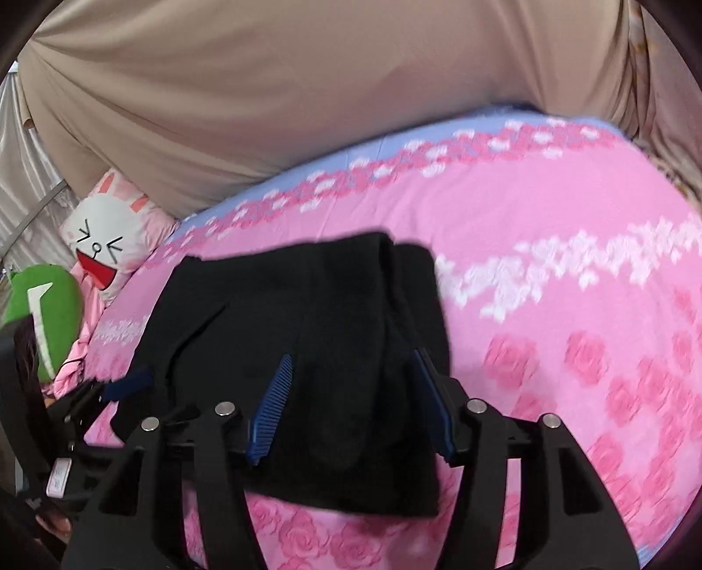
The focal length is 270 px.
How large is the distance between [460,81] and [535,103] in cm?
15.4

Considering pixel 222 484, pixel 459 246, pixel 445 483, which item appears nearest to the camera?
pixel 222 484

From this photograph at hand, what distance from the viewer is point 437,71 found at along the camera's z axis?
13.02 inches

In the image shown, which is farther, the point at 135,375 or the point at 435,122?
the point at 435,122

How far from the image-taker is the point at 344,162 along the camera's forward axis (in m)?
0.47

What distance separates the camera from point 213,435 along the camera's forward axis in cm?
6.1

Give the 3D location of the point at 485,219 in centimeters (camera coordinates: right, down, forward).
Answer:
(13.6, -6.7, 23.9)

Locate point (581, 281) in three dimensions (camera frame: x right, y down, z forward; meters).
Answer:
(0.182, -0.003, 0.153)

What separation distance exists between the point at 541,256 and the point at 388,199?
0.20m

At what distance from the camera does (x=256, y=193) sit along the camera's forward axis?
0.57 metres

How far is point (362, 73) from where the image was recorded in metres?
0.34

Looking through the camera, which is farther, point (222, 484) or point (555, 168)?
point (555, 168)

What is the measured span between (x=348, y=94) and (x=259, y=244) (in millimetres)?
297

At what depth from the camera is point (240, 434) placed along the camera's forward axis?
6.7 centimetres

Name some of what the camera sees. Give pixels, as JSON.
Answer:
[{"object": "green cushion", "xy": [53, 307]}, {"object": "rabbit-face cushion", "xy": [105, 246]}, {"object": "pants", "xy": [307, 307]}]

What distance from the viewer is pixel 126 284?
0.62 metres

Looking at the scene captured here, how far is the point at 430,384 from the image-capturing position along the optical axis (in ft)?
0.29
